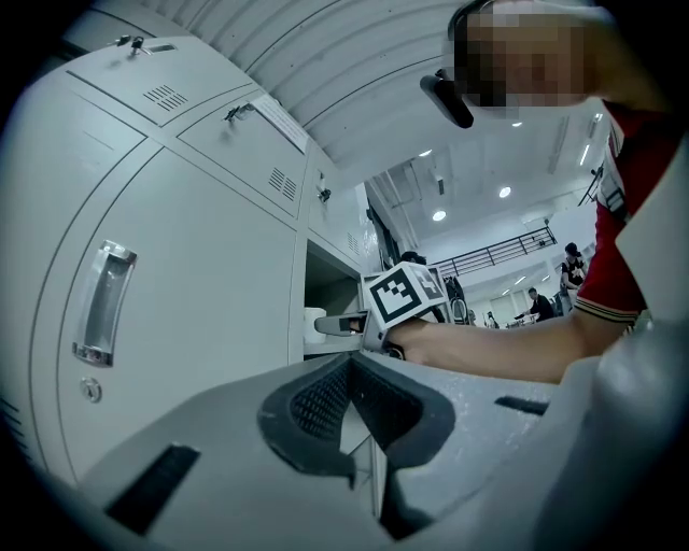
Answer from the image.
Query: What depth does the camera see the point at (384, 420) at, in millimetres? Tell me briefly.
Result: Estimated at 69 mm.
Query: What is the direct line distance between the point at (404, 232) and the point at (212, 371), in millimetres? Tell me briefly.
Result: ~6134 mm
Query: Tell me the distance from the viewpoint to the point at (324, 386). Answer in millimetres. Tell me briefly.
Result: Somewhere near 76 mm.
